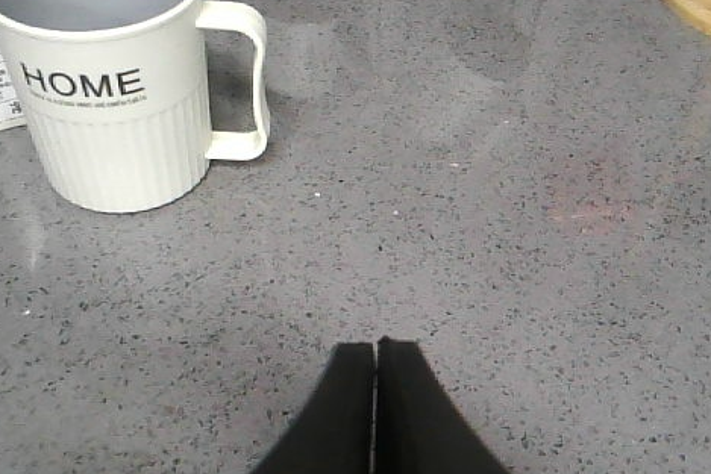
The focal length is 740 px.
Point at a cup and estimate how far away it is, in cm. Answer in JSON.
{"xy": [99, 15], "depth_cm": 34.3}
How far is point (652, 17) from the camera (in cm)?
49.8
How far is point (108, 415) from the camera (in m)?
0.272
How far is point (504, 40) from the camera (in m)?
0.467
